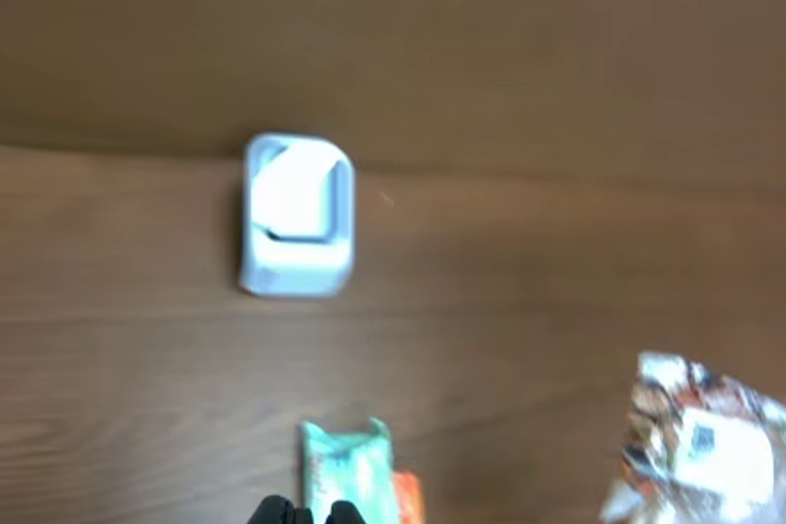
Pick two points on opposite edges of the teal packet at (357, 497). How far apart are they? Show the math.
Real span ≈ 7.4 cm
Edges: (305, 503), (394, 494)
Apparent span = √((394 - 305)² + (503 - 494)²) = 89 px
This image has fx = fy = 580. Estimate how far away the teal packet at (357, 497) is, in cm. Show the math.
Depth = focal length × real span / apparent span = 580 × 7.4 / 89 = 48.2 cm
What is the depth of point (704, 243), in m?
0.73
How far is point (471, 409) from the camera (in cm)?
56.9
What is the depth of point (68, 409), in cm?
47.4
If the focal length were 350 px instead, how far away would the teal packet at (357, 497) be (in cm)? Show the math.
Depth = focal length × real span / apparent span = 350 × 7.4 / 89 = 29.1 cm
